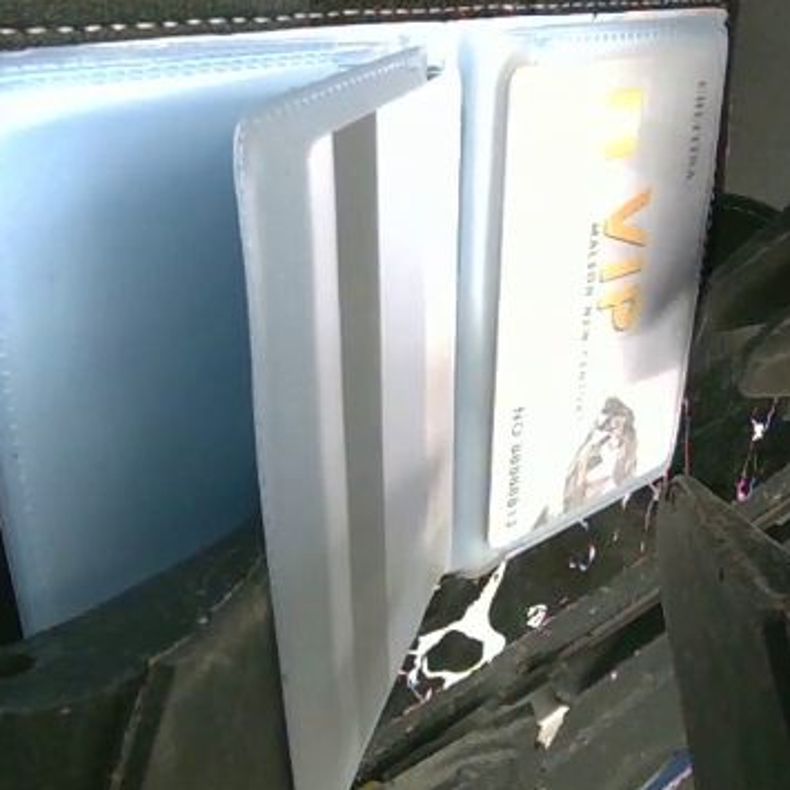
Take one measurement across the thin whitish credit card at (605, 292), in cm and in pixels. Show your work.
Physical size ≈ 8.8 cm
Opposite edges: (595, 508), (616, 59)
Apparent size = √((616 - 595)² + (508 - 59)²) = 449 px
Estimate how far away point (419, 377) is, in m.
0.14
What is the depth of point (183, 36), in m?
0.11
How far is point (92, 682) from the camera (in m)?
0.07
